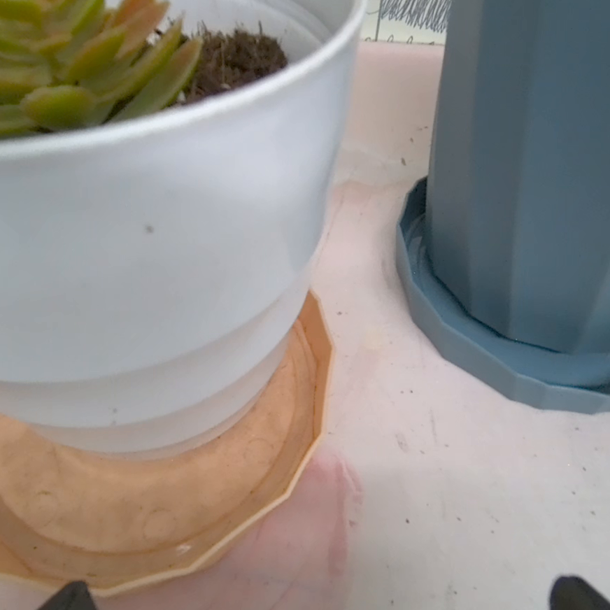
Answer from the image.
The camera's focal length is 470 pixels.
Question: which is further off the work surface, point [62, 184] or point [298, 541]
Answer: Point [62, 184].

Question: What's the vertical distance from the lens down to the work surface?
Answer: 16 cm.

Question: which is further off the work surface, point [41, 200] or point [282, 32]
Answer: Point [41, 200].

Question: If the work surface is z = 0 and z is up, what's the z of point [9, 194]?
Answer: 12 cm.

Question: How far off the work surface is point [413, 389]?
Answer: 0 cm.

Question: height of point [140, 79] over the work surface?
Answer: 10 cm.

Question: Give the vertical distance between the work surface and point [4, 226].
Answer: 11 cm.

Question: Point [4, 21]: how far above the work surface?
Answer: 11 cm.

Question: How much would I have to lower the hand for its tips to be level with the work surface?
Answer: 5 cm.

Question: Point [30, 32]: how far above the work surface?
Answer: 11 cm.

